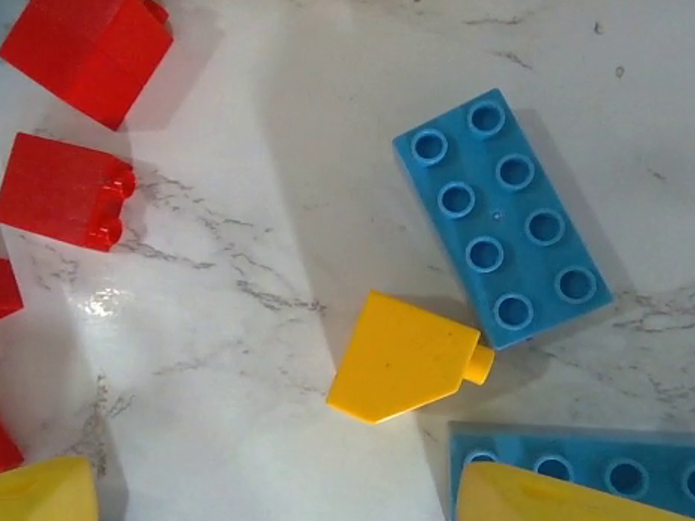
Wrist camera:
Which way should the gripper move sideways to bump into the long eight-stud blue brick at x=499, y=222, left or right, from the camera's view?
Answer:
Right.
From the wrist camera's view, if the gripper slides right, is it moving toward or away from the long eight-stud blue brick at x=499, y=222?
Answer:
Toward.
